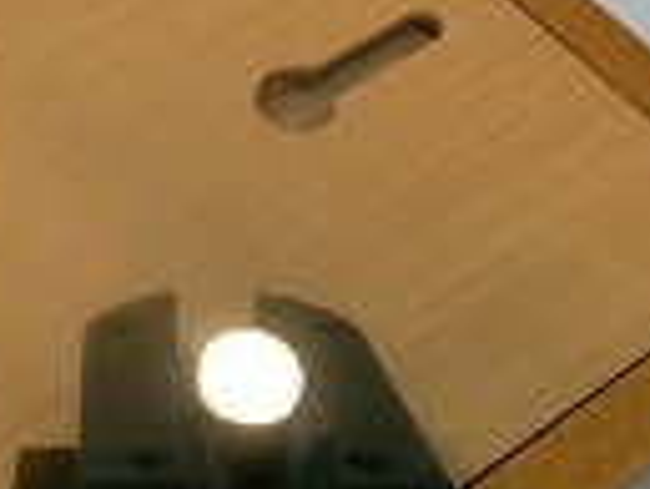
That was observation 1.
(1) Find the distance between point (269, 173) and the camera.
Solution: The camera is 13.7 cm from point (269, 173).
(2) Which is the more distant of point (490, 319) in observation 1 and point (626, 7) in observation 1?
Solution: The farther one is point (626, 7) in observation 1.
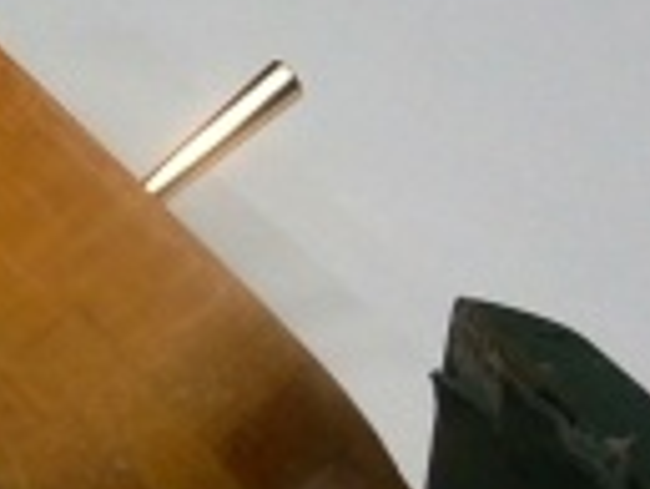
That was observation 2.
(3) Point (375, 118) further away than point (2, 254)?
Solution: yes
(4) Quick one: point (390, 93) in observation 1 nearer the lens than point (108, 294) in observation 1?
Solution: no
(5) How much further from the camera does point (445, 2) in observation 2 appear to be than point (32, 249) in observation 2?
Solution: Around 25.9 cm, I think.
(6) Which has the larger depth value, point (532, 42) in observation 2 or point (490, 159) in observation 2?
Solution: Point (532, 42) in observation 2 is more distant.
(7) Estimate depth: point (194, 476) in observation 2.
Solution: The camera is 7.2 cm from point (194, 476) in observation 2.
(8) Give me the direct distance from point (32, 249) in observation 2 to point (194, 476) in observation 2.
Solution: Somewhere around 2.0 cm.
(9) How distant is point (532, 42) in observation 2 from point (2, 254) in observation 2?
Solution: Estimated: 27.0 cm.
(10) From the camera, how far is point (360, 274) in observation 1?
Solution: The camera is 13.1 cm from point (360, 274) in observation 1.
